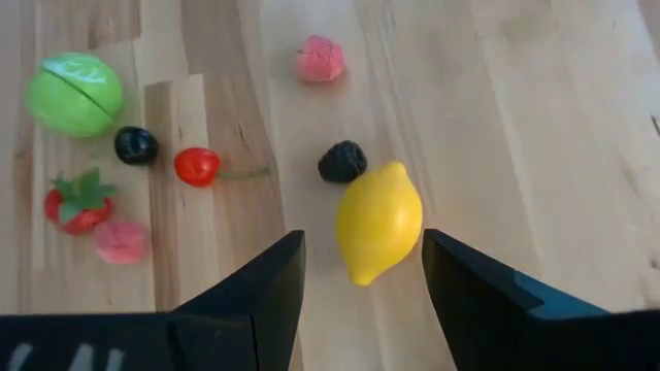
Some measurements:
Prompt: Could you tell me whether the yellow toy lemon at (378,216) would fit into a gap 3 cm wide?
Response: no

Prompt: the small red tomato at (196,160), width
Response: 2.4 cm

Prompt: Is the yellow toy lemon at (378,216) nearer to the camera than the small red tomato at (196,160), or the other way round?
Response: the yellow toy lemon

